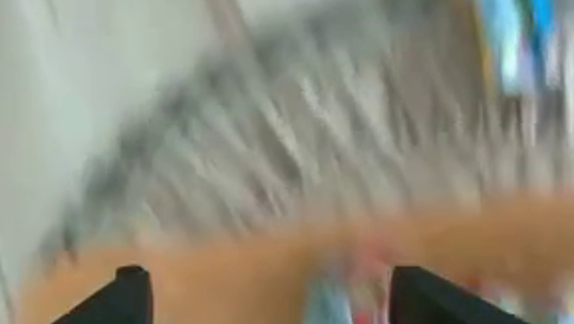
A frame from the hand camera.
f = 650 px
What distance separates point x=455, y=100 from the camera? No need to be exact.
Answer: roughly 0.26 m
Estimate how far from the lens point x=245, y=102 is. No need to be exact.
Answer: roughly 0.26 m
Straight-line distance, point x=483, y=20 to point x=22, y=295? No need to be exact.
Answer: roughly 0.21 m
